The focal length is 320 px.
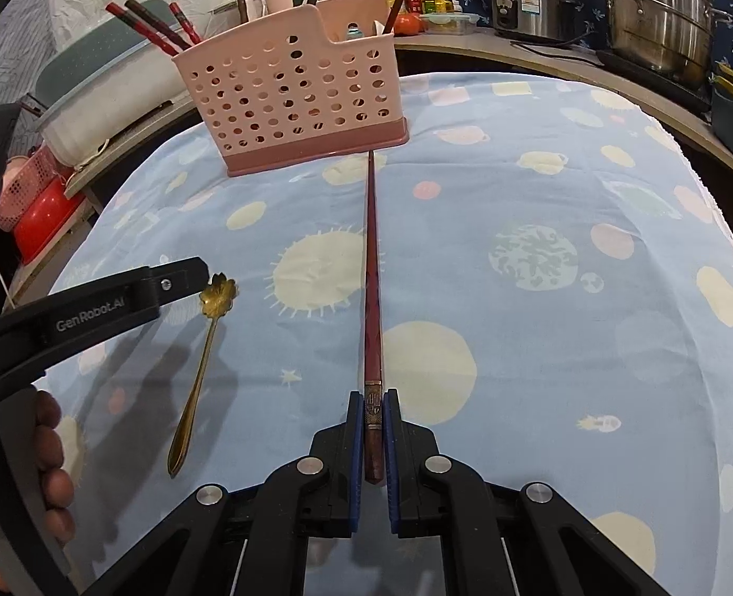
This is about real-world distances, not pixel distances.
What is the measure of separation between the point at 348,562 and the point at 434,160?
0.256 meters

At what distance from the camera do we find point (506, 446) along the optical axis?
0.353 ft

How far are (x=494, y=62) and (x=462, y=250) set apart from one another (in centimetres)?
58.6

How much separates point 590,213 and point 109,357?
34.5 cm

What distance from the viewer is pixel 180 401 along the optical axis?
0.149 meters

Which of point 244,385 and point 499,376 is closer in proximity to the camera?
point 499,376

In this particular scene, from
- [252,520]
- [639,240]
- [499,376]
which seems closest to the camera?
[252,520]

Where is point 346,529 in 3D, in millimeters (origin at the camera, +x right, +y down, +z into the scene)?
(-5, 52, 60)

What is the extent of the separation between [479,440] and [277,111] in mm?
279

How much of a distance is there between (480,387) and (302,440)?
0.256 ft

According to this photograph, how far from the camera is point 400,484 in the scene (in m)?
0.069

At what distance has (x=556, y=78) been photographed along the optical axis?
411 mm

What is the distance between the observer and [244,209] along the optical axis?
0.819 feet

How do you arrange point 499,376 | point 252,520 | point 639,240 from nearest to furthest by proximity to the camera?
point 252,520, point 499,376, point 639,240

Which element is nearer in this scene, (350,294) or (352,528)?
(352,528)

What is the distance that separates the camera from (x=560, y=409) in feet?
0.360

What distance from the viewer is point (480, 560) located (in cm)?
4.2

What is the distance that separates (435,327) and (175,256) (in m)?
0.210

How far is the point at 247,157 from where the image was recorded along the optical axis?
28.2cm

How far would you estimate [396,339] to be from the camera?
0.148 m

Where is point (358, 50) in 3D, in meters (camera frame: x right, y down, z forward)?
(-0.007, -0.192, 0.199)

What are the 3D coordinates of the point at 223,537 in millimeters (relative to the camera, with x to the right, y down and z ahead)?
(-32, 51, 52)

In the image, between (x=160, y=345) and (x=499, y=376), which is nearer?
(x=499, y=376)
